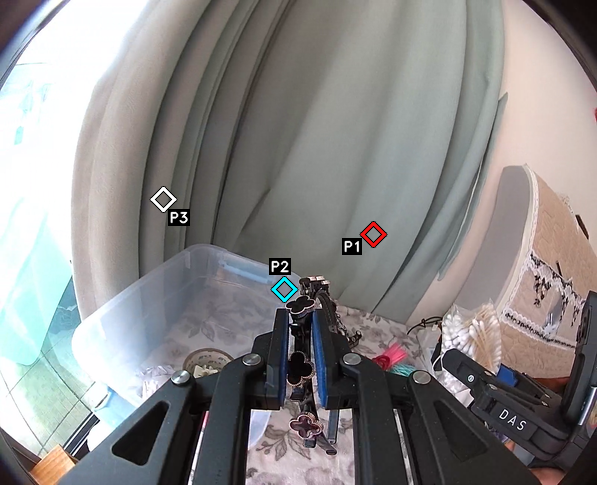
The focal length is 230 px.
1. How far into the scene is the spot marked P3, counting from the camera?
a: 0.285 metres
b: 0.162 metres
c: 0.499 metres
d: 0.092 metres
a
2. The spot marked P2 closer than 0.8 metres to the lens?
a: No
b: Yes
b
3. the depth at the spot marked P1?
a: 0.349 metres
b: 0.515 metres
b
